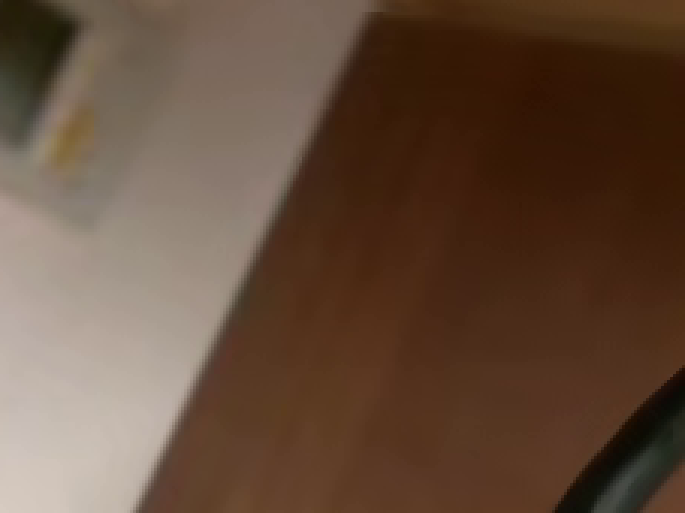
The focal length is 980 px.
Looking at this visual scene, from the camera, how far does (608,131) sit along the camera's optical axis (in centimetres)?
58.7

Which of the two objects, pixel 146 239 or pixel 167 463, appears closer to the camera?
pixel 146 239

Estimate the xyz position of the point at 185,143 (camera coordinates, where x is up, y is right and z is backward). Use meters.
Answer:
(0.070, -0.097, -0.652)

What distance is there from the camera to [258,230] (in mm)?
709

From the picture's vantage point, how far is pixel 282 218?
28.46 inches

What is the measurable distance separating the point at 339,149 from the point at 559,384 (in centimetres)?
26.0

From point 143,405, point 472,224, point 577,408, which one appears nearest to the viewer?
point 577,408

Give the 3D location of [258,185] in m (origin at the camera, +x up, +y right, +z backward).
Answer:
(0.047, -0.056, -0.699)

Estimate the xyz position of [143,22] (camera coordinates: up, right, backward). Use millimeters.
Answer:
(134, -112, -605)

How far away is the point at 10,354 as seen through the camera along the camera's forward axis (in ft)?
1.970

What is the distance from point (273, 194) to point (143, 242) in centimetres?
10.7

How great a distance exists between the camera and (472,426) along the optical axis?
22.22 inches

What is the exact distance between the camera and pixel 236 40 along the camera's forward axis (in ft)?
2.163

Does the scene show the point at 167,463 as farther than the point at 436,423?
Yes

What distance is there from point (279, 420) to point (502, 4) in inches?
12.42

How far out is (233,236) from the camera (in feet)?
2.288

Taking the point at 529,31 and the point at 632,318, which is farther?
the point at 529,31

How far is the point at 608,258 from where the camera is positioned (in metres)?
0.554

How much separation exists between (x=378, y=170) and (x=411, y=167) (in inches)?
1.06

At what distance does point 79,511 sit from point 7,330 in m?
0.140

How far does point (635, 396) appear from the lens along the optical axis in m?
0.510

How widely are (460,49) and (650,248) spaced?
8.61 inches

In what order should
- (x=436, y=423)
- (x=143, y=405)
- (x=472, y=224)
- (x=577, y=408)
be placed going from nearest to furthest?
(x=577, y=408) → (x=436, y=423) → (x=472, y=224) → (x=143, y=405)
